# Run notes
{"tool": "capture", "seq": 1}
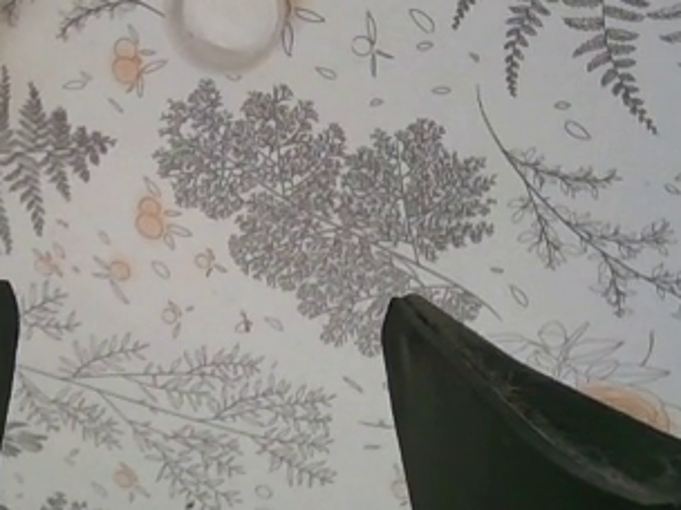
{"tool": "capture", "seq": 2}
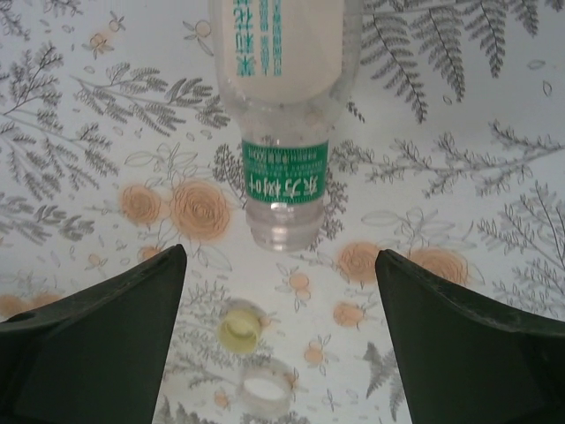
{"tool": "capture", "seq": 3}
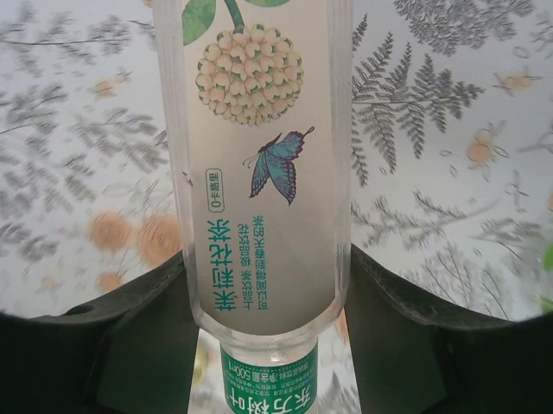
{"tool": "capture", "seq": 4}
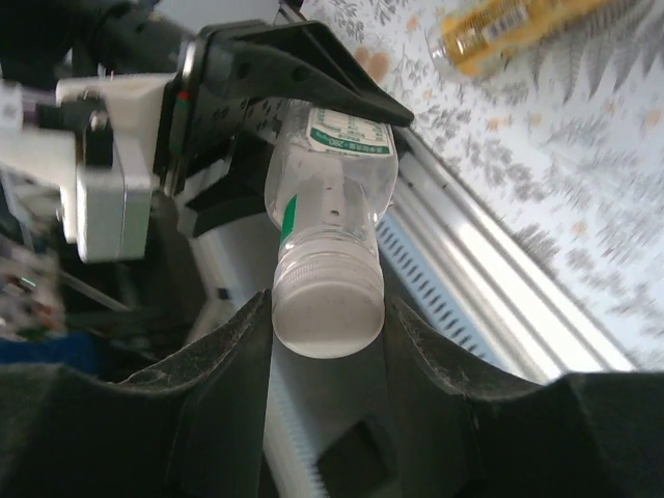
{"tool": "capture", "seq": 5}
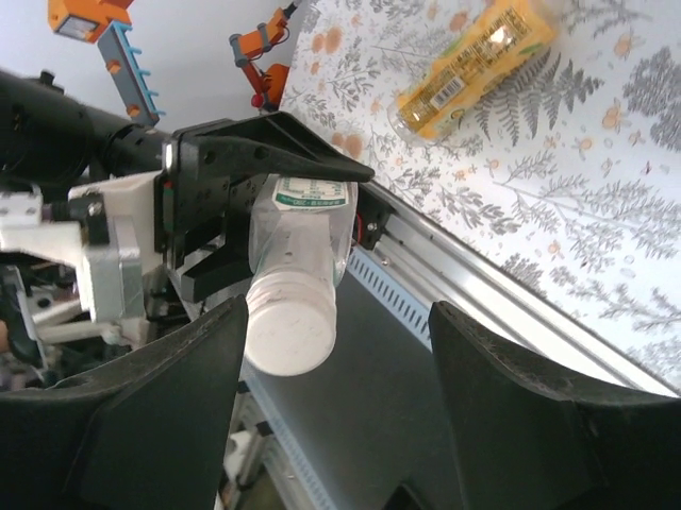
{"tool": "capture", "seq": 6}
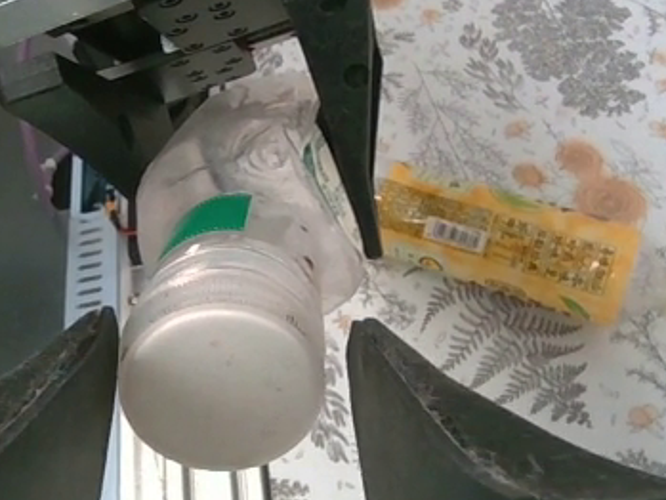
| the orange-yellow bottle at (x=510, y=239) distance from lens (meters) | 0.460 |
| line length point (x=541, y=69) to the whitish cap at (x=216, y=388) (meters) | 0.537 |
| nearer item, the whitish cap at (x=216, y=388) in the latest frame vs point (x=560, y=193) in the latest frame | whitish cap at (x=216, y=388) in the latest frame |
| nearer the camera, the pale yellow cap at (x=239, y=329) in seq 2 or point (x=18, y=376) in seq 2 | point (x=18, y=376) in seq 2 |
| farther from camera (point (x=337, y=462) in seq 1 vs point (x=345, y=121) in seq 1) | point (x=337, y=462) in seq 1 |
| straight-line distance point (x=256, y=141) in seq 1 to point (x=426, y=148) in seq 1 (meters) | 0.059 |
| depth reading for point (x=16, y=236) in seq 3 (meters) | 0.247 |
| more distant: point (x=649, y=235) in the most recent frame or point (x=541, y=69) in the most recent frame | point (x=541, y=69) in the most recent frame |
